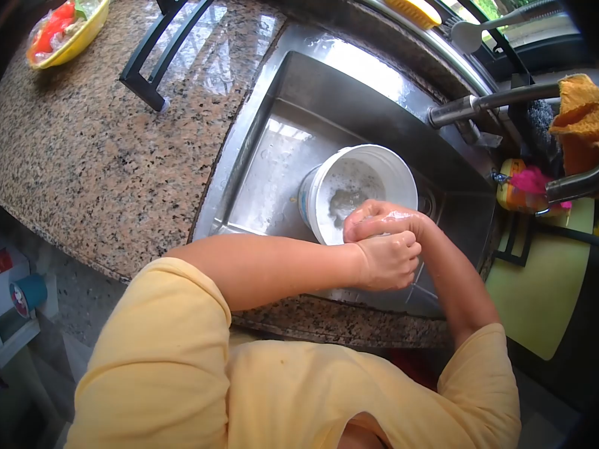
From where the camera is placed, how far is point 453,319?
0.838ft

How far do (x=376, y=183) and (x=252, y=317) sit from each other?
384 mm

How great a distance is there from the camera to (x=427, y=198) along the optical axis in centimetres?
66.8

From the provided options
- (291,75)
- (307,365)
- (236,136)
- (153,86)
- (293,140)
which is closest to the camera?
(307,365)

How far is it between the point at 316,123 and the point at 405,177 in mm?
275

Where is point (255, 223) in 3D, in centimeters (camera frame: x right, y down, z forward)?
(-10.2, -0.2, 53.0)

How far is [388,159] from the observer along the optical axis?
419mm

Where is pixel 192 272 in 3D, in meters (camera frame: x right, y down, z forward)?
(-0.079, 0.036, 0.155)

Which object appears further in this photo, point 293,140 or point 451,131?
point 293,140

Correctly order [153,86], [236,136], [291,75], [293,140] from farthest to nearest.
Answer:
[293,140], [291,75], [236,136], [153,86]

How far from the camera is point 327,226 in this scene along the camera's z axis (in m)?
0.49

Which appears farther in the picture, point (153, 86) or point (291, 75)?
point (291, 75)

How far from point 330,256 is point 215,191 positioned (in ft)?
0.61

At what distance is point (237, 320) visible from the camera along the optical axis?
0.35 m

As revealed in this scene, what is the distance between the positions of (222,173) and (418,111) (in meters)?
0.39

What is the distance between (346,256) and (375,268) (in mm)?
46

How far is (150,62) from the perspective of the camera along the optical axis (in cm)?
24.9

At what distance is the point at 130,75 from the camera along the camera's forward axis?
0.16 metres

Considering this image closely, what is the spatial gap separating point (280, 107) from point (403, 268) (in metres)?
0.47

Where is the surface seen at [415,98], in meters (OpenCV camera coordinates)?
(0.237, -0.253, 0.371)

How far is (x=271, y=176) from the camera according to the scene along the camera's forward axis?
20.71 inches

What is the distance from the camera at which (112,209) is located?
0.28 m
